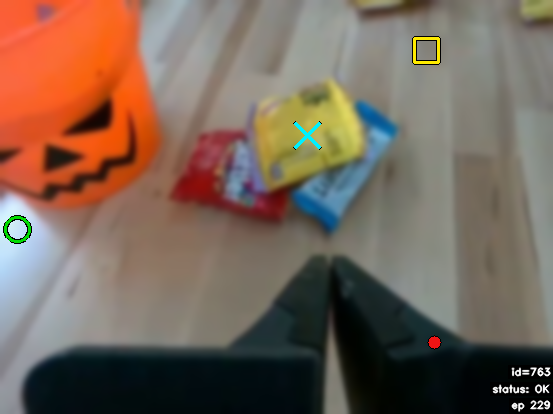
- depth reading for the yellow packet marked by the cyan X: 24 cm
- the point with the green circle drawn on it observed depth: 25 cm
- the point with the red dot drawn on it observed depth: 6 cm
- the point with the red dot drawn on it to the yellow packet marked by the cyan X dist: 19 cm
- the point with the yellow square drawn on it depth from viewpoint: 31 cm
